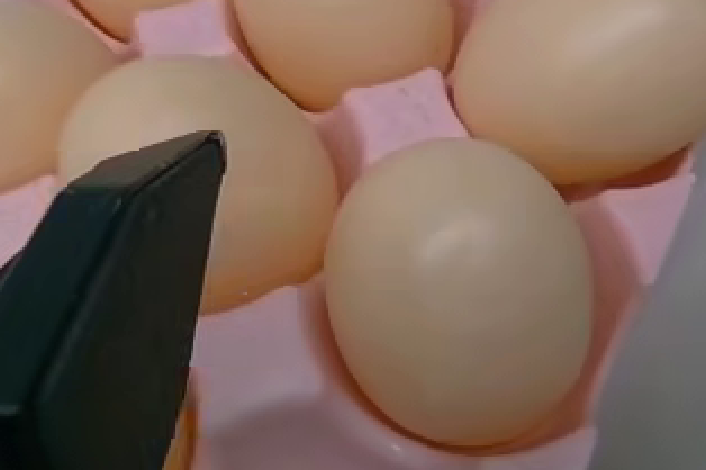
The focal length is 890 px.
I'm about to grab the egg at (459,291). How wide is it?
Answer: Around 3.7 cm
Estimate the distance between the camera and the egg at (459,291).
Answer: Around 11.4 cm
